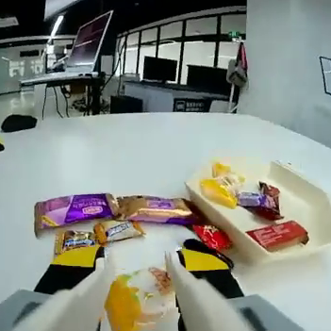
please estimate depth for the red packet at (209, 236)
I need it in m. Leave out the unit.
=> 0.16
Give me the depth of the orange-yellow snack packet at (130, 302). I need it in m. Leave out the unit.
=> 0.10
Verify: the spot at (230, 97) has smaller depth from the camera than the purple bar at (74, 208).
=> Nope
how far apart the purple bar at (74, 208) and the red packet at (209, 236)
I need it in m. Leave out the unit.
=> 0.13
